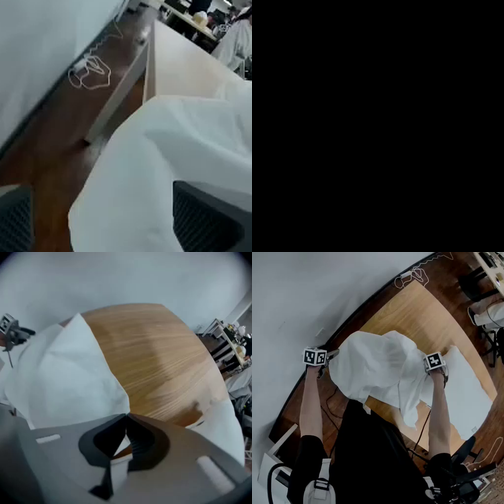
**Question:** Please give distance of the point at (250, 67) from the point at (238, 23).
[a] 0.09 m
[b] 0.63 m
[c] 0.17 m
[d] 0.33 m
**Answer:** [b] 0.63 m

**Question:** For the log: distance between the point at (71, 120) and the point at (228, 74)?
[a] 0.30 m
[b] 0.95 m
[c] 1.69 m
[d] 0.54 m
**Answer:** [b] 0.95 m

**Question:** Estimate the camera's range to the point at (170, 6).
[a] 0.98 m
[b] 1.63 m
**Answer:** [b] 1.63 m

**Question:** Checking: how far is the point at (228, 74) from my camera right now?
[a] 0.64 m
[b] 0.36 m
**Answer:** [a] 0.64 m

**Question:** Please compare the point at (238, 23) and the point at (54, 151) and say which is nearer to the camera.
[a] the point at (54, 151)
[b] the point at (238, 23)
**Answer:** [a] the point at (54, 151)

